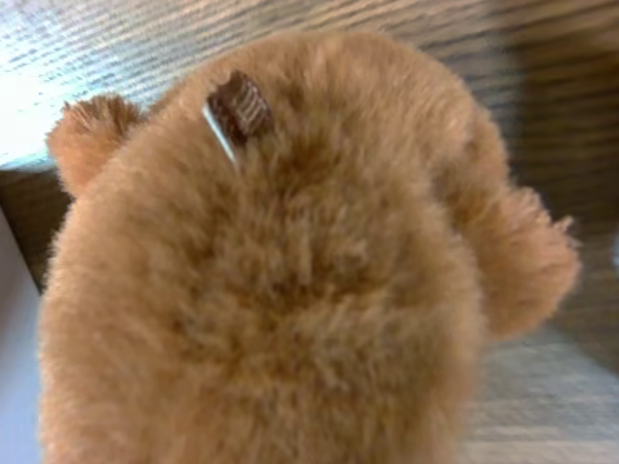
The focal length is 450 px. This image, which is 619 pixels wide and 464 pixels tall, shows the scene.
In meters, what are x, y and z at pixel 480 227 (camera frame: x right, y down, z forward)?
(0.026, -0.001, 0.071)

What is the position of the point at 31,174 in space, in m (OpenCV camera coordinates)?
(-0.082, -0.017, 0.123)

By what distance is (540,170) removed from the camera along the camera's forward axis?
107mm

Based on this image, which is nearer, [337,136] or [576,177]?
[337,136]

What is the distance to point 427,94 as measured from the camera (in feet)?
0.224

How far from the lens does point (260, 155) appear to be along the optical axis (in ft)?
0.199

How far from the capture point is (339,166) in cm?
6.1

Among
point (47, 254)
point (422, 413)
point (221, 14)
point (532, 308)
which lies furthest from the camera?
point (47, 254)

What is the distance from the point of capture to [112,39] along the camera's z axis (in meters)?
0.109

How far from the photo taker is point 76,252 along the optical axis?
58 mm

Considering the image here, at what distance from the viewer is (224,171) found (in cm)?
6.0

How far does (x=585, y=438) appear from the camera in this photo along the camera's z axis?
126mm

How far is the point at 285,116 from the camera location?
2.47 inches

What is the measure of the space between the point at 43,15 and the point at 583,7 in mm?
125

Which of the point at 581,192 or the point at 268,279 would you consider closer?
the point at 268,279

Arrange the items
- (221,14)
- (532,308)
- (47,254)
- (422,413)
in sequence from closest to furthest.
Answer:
1. (422,413)
2. (532,308)
3. (221,14)
4. (47,254)

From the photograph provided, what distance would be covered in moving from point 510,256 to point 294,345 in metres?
0.039

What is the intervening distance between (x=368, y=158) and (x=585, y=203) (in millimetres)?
71

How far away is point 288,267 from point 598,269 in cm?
8.9

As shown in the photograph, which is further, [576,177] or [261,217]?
[576,177]

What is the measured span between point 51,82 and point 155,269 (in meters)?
0.089

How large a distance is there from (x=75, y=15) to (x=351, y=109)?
88 millimetres

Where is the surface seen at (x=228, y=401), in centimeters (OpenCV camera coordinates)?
(-1.0, 2.0, 5.2)
